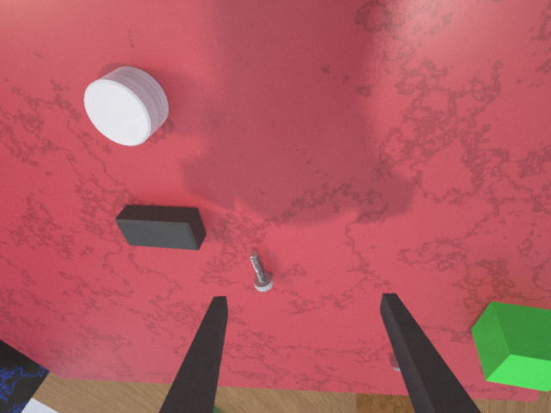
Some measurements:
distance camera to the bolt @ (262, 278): 235 mm
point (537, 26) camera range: 119 mm
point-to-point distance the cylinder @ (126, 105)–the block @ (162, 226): 82 mm
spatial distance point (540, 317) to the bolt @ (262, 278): 183 mm
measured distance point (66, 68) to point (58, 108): 29 mm
